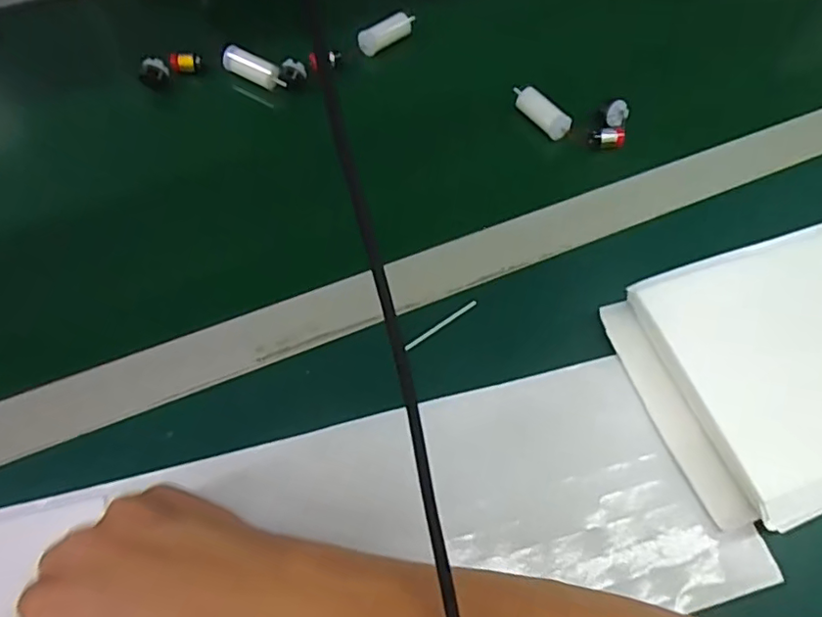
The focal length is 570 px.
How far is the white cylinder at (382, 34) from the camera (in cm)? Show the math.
Opposite edges: (358, 47), (415, 18)
Physical span ≈ 5.8 cm
Apparent span = √((415 − 358)² + (47 − 18)²) = 64 px
Depth = focal length × physical span ÷ apparent span = 570 × 5.8 ÷ 64 = 51.7 cm
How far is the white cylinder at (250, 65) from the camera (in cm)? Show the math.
Opposite edges: (222, 53), (287, 85)
Physical span ≈ 6.3 cm
Apparent span = √((287 − 222)² + (85 − 53)²) = 72 px
Depth = focal length × physical span ÷ apparent span = 570 × 6.3 ÷ 72 = 49.9 cm
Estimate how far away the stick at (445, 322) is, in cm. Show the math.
Opposite edges: (405, 349), (476, 301)
Physical span ≈ 5.9 cm
Apparent span = √((476 − 405)² + (349 − 301)²) = 86 px
Depth = focal length × physical span ÷ apparent span = 570 × 5.9 ÷ 86 = 39.1 cm
